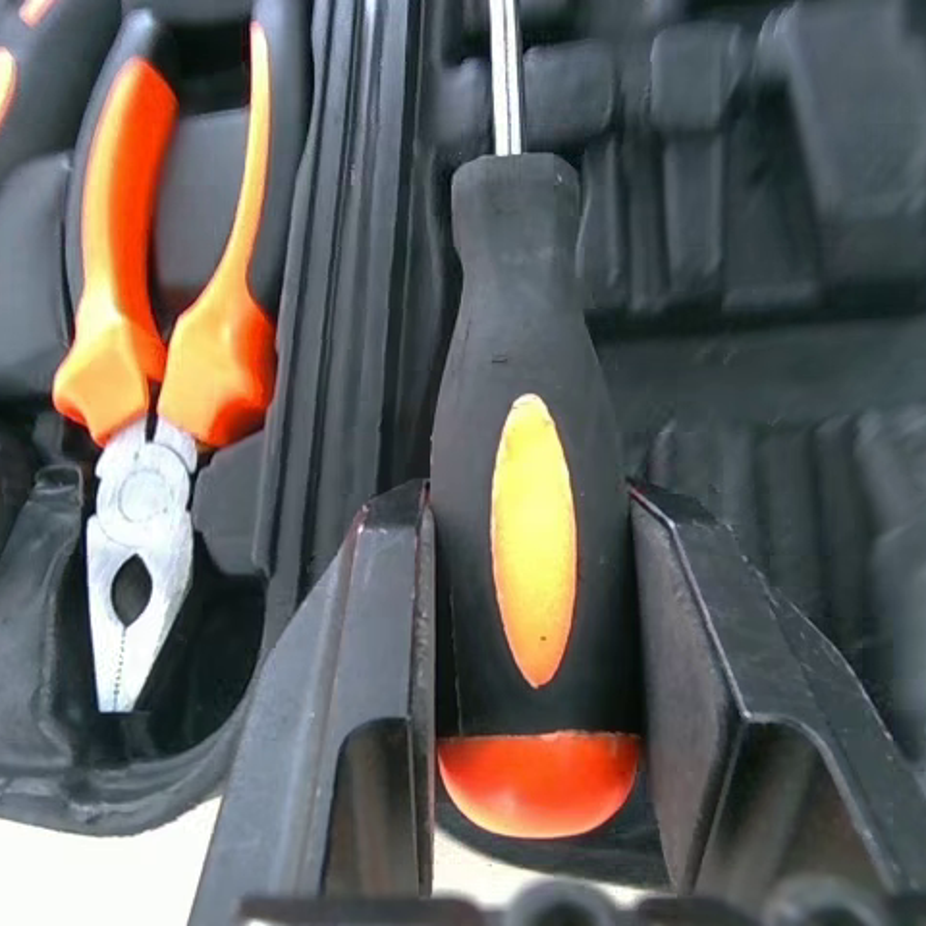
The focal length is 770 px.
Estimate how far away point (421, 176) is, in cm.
14.0
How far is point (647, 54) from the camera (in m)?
0.134
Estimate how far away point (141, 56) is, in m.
0.169
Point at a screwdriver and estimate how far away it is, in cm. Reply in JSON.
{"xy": [527, 512], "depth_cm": 7.8}
